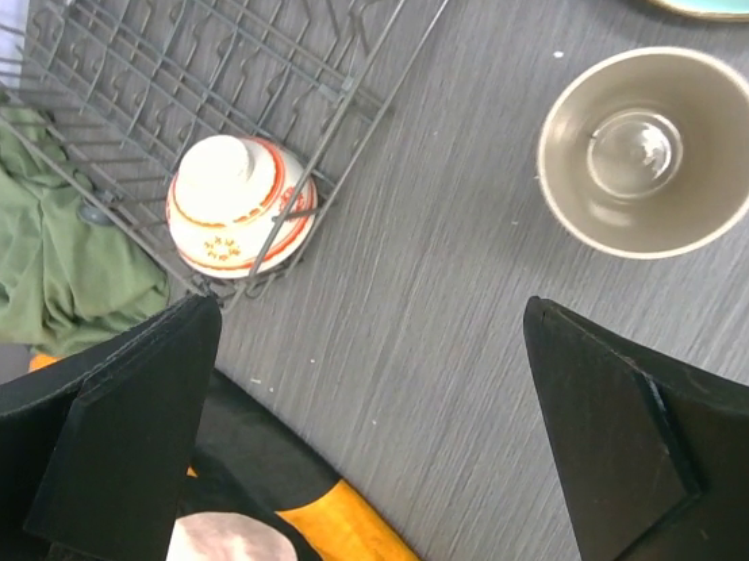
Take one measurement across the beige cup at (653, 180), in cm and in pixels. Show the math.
Real size ≈ 8.6 cm
Endpoints: (653, 47), (653, 257)
Size in the image = 257 - 47 = 210 px
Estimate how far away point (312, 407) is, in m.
0.464
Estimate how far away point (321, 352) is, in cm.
45.2
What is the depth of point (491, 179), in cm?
37.3
